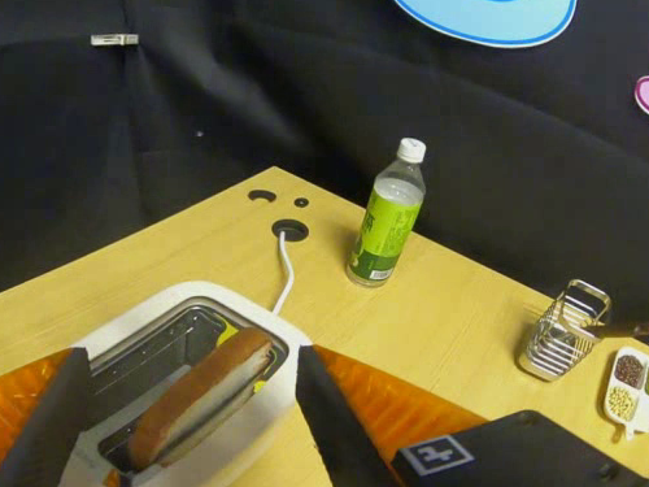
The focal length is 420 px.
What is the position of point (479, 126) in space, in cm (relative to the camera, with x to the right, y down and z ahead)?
(24.3, -18.6, 59.2)

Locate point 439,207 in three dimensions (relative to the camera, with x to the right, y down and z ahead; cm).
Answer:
(19.4, -6.2, 69.3)

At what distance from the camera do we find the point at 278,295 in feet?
1.692

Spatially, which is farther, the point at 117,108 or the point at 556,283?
the point at 117,108

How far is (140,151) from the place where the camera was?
0.854 metres

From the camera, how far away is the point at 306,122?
73.8cm

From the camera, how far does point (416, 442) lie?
94mm

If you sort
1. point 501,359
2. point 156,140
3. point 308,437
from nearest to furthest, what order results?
point 308,437
point 501,359
point 156,140

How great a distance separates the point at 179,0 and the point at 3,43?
1.176 feet

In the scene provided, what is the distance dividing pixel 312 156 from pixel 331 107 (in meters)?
0.121

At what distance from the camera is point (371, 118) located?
2.205ft

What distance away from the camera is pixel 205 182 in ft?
3.021

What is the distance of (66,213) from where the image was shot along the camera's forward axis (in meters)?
0.778

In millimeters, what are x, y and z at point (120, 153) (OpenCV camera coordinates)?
(-437, -219, 822)

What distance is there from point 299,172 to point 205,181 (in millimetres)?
242

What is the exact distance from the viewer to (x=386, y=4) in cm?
54.9

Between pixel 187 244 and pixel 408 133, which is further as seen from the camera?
pixel 408 133

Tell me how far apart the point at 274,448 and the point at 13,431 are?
0.313 m

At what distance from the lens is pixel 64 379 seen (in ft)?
0.363

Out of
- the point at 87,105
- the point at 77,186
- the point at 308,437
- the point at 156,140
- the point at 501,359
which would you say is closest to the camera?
the point at 308,437

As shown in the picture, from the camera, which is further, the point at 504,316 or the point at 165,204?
the point at 165,204

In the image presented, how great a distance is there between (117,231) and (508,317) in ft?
2.731

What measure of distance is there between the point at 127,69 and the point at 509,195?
77.4 centimetres
